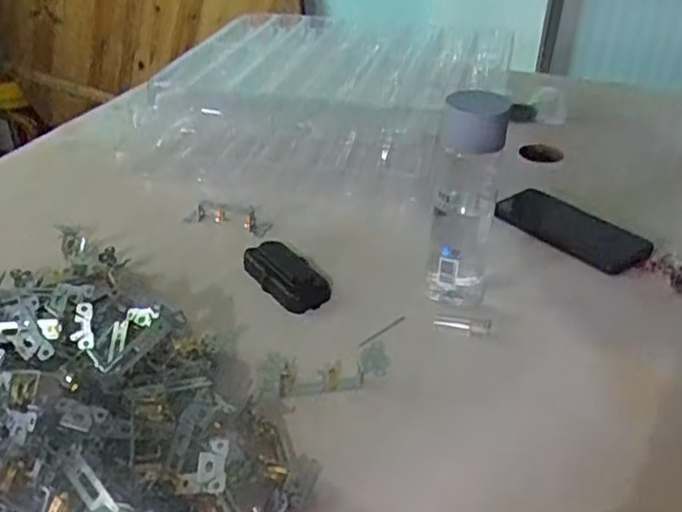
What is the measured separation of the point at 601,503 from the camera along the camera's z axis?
48.3 centimetres

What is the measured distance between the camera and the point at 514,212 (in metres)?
0.805

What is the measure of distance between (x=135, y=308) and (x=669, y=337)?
19.63 inches

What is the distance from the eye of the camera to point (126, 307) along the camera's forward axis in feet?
1.746

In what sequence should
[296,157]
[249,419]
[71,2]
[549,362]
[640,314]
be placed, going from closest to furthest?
[249,419] < [549,362] < [640,314] < [296,157] < [71,2]

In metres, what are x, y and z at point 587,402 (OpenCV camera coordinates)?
(0.208, 0.124, 0.573)

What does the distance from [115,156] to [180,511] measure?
0.584 m

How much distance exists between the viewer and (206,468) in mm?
398

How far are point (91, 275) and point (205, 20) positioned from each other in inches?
65.70

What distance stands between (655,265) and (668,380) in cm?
15.1

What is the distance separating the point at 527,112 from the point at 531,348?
0.500 meters

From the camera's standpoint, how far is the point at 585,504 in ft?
1.581

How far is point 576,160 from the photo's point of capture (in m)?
0.988

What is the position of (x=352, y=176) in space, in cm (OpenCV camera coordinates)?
(1.5, -11.2, 93.2)

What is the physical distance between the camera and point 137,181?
33.51 inches

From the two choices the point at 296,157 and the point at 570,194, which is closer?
the point at 296,157

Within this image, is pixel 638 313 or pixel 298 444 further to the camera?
pixel 638 313

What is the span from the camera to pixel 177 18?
7.090 ft

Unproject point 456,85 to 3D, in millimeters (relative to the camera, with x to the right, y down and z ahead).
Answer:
(178, -264, 1032)

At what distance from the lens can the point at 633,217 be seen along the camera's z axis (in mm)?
1116

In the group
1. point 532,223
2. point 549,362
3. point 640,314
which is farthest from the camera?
point 532,223

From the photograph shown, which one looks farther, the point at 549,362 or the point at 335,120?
the point at 335,120
